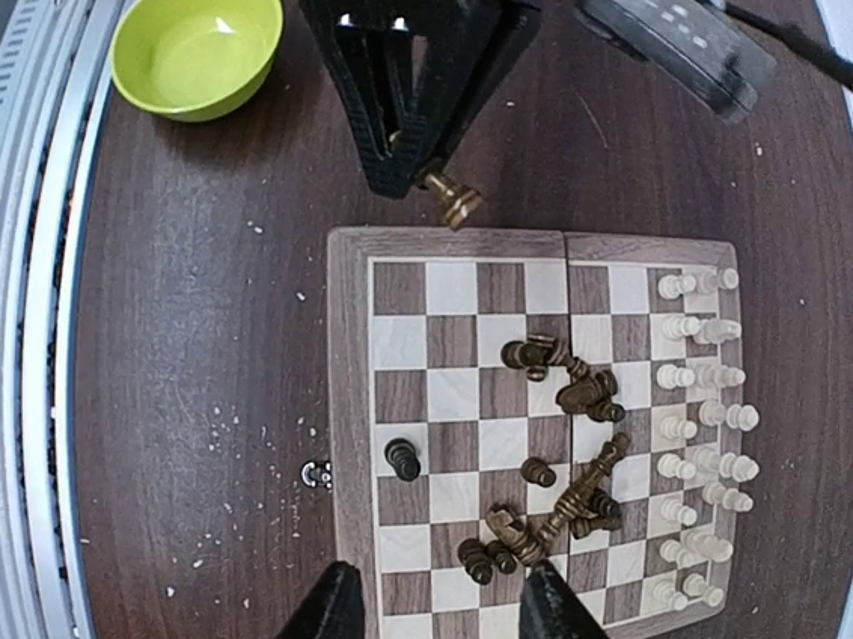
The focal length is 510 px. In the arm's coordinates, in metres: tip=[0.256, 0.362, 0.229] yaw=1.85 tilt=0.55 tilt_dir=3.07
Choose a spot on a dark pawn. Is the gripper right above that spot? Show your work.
Dark pawn: pixel (400, 449)
Spot straight below the gripper: (370, 441)
Offset right in the image ≈ 0.015 m
Offset up in the image ≈ -0.003 m
Image right, in the arm's axes = (cos(yaw), sin(yaw)) = (cos(1.85), sin(1.85)) = (-0.276, 0.961)
Image up, in the arm's axes = (-sin(yaw), cos(yaw)) = (-0.961, -0.276)
Move = offset right * image right + offset up * image up = 0.015 * (-0.276, 0.961) + (-0.003) * (-0.961, -0.276) = (-0.001, 0.015) m
Target = tip + move = (0.256, 0.362) + (-0.001, 0.015) = (0.255, 0.377) m
Length of the move = sqrt((-0.001)^2 + 0.015^2) = 0.015 m
Lined up (within 0.02 m)? 0.015 < 0.02, so yes
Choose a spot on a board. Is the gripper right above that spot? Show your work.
Board: pixel (427, 305)
Spot straight below the gripper: (370, 441)
Offset right in the image ≈ 0.033 m
Offset up in the image ≈ 0.077 m
Image right, in the arm's axes = (cos(yaw), sin(yaw)) = (cos(1.85), sin(1.85)) = (-0.276, 0.961)
Image up, in the arm's axes = (-sin(yaw), cos(yaw)) = (-0.961, -0.276)
Move = offset right * image right + offset up * image up = 0.033 * (-0.276, 0.961) + 0.077 * (-0.961, -0.276) = (-0.083, 0.010) m
Target = tip + move = (0.256, 0.362) + (-0.083, 0.010) = (0.173, 0.372) m
Length of the move = sqrt((-0.083)^2 + 0.010^2) = 0.084 m
Lined up (within 0.02 m)? 0.084 >= 0.02, so no
